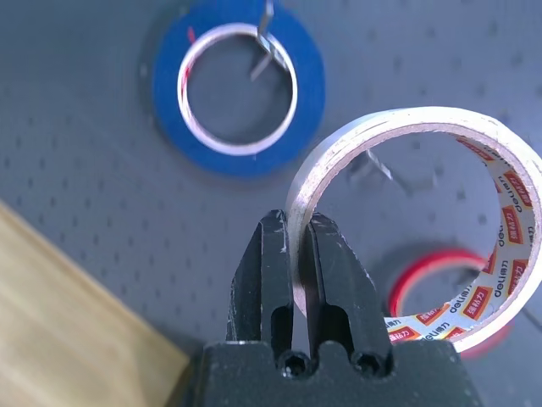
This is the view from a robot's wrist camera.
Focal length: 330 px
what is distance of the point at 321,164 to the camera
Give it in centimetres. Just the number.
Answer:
10.6
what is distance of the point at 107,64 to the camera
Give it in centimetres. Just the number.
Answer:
24.7
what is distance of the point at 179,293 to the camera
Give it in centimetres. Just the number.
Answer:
30.6
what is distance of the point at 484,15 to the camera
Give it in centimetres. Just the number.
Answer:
19.9
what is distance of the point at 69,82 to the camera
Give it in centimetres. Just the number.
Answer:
25.6
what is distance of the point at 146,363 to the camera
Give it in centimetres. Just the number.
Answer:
29.2
